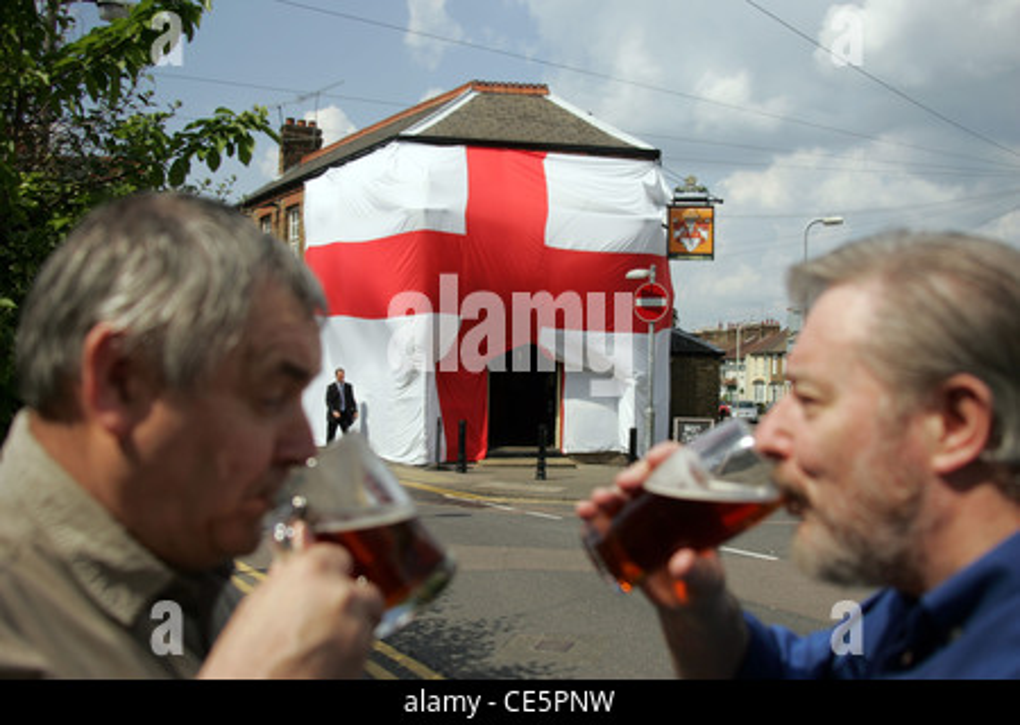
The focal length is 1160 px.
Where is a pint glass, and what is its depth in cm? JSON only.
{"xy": [368, 526], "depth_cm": 81.3}
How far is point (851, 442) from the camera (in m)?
0.83
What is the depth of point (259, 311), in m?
0.81
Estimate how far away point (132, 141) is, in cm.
108.3
